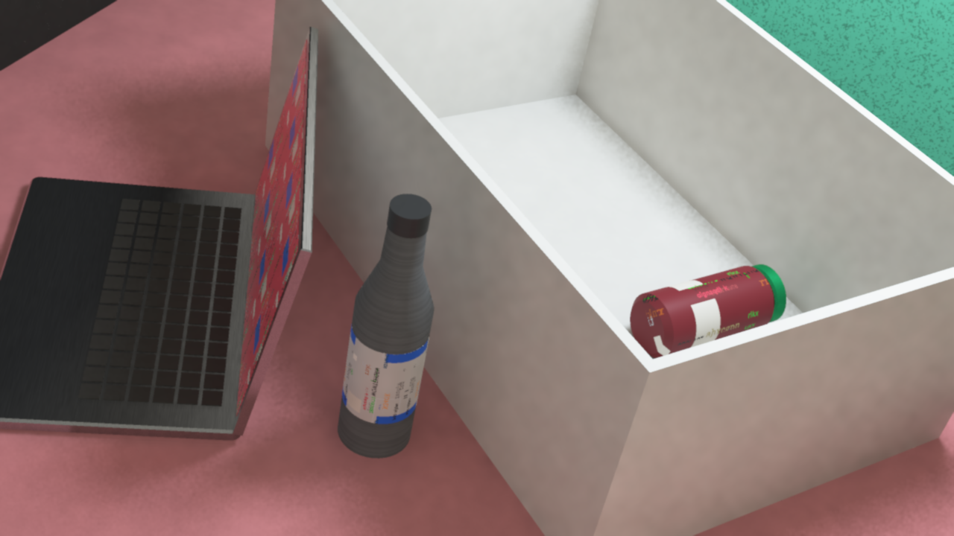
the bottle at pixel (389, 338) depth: 939 mm.
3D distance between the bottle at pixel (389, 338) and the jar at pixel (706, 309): 341 mm.
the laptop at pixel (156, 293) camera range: 1111 mm.
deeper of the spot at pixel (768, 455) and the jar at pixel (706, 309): The jar at pixel (706, 309).
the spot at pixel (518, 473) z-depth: 1004 mm.
